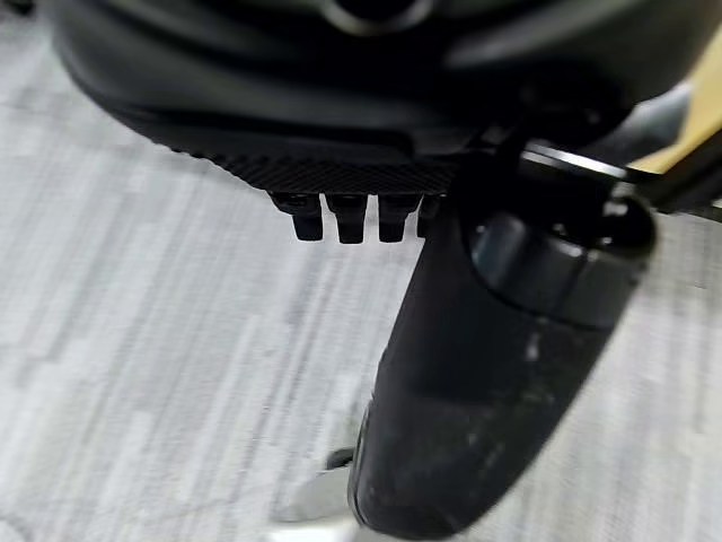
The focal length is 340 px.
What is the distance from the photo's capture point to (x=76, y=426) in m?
0.60

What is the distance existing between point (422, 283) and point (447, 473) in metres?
0.04

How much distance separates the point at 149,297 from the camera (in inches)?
25.59

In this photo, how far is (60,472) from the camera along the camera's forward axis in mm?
582

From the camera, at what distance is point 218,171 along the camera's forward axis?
0.71 m

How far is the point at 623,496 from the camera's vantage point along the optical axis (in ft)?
1.72

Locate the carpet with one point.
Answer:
(137, 373)

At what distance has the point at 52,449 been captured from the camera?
23.33 inches

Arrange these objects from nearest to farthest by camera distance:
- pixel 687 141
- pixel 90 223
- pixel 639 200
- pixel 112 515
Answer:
pixel 639 200
pixel 687 141
pixel 112 515
pixel 90 223

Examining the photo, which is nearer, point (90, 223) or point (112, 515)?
point (112, 515)

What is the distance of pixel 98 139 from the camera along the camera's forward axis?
0.75 meters

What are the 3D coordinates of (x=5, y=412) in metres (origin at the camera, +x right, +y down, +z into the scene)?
(-0.682, 0.234, 0.614)

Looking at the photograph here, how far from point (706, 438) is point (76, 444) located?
1.04 metres

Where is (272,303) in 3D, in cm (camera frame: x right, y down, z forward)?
(-19.4, 3.4, 63.2)

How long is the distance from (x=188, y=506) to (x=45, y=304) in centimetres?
47.8

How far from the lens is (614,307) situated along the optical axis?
5.2cm

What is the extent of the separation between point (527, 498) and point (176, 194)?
83.8 centimetres

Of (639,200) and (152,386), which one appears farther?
(152,386)
